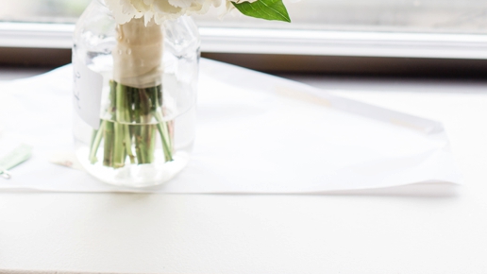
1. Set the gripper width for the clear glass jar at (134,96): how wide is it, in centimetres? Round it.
10 cm.
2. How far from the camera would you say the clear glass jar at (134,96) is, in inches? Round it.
40 in.
